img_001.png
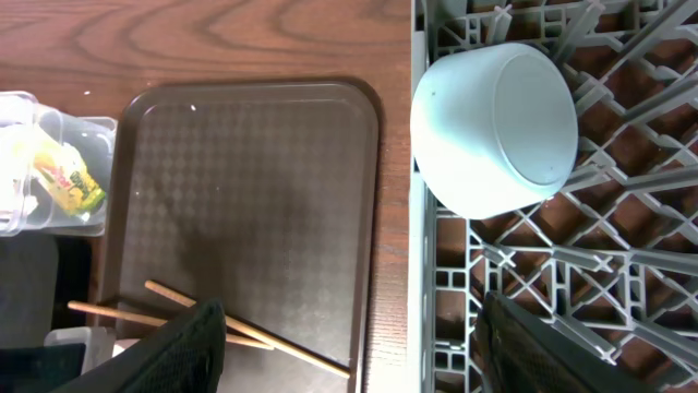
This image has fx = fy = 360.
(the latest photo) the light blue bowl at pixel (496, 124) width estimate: 4.3 inches
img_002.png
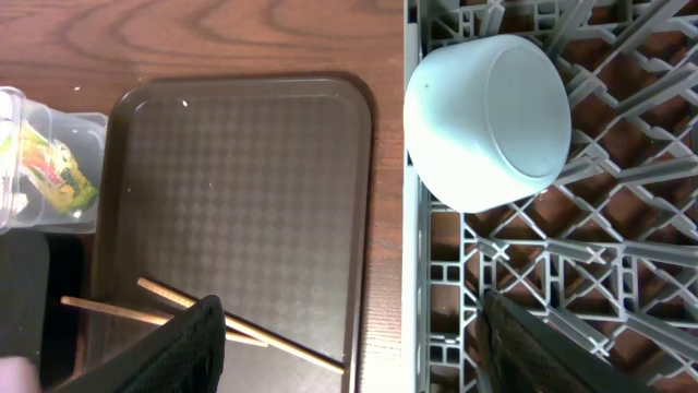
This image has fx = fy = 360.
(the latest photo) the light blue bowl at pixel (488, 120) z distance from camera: 7.8 inches
